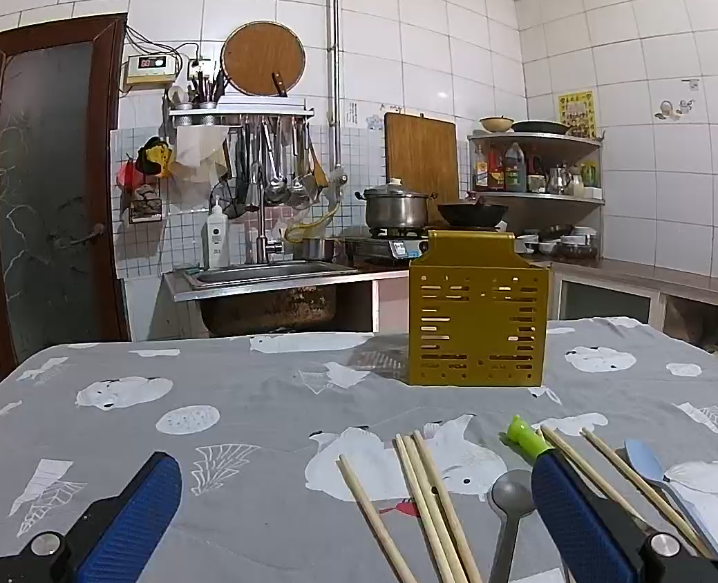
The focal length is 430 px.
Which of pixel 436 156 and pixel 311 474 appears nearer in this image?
pixel 311 474

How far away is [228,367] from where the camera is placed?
1.651 ft

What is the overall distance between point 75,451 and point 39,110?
1643mm

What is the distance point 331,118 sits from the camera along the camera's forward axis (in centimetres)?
179.8

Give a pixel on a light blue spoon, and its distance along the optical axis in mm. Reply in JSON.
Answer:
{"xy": [658, 483], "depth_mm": 230}

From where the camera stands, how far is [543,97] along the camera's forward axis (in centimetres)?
226.1

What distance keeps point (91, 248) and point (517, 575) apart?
1.71 m

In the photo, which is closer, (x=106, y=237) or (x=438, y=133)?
(x=106, y=237)

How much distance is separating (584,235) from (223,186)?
1.71 meters

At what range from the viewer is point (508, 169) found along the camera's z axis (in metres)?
2.15

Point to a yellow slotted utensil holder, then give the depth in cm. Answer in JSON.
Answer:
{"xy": [477, 328], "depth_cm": 43.6}

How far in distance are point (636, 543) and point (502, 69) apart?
2.75 m

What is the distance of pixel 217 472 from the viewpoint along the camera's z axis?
283 mm

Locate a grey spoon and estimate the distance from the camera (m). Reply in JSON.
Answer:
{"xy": [509, 518], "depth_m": 0.225}

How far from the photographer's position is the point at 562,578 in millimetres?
168

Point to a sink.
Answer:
(271, 273)

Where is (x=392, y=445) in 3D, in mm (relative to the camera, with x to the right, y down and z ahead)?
(27, 123, 326)

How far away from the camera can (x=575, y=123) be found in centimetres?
210.6

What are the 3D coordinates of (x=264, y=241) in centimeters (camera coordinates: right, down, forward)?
(-35.9, -19.5, 160.0)

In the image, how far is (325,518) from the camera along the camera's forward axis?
237mm

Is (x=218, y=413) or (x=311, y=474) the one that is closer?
(x=311, y=474)
